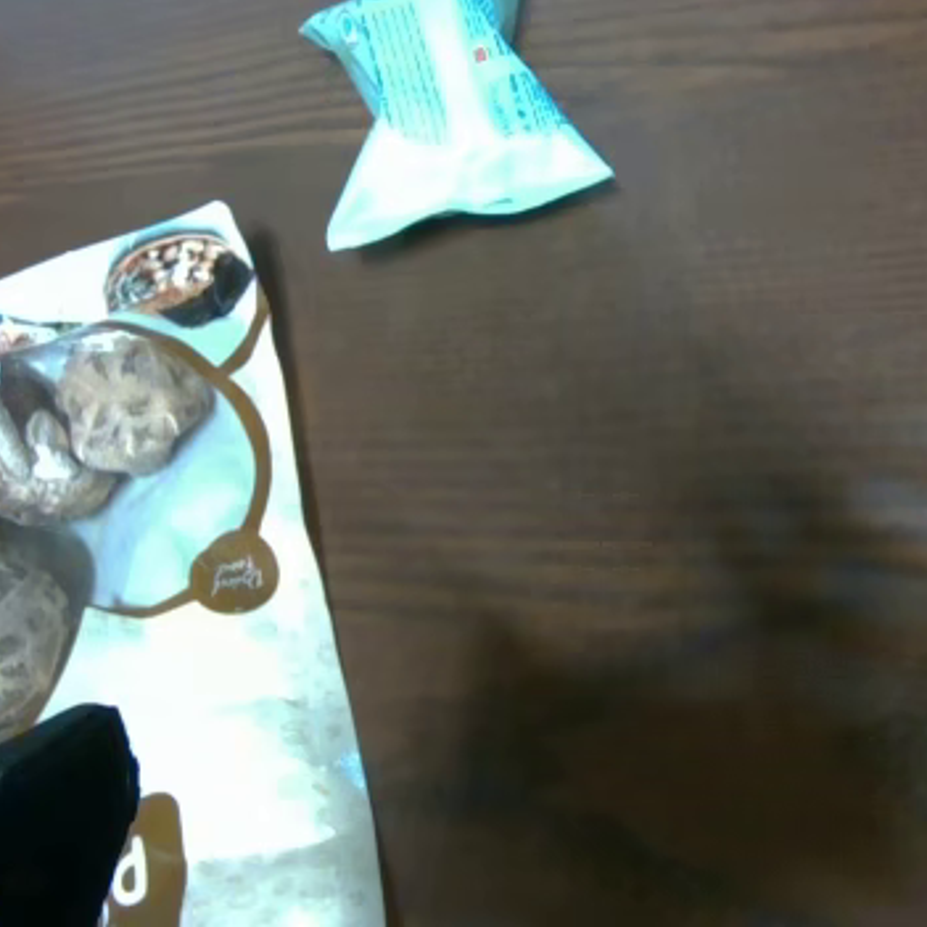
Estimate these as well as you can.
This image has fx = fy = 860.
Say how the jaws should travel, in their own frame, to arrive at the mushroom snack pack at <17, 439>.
left: 137mm, then down: 24mm, then forward: 133mm
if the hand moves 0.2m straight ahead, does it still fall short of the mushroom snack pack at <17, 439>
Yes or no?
no
